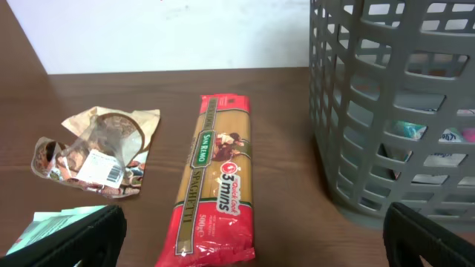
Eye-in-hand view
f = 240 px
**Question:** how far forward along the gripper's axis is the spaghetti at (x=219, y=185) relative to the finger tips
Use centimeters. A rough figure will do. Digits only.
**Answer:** 15

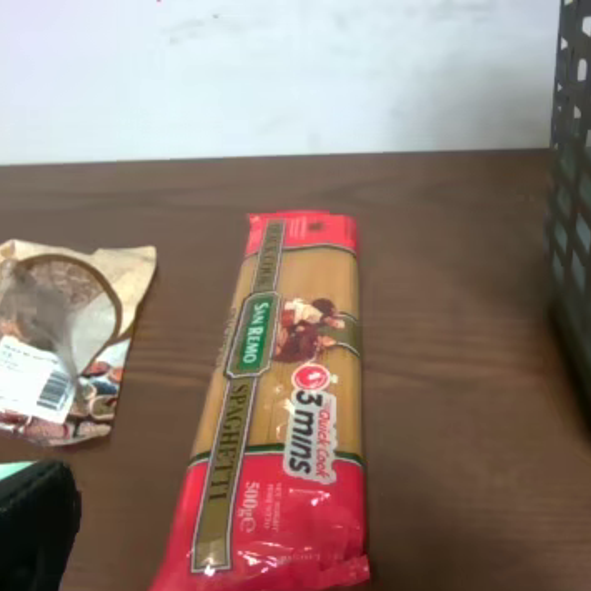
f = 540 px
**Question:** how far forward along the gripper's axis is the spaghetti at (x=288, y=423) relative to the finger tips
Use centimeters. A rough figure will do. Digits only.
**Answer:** 14

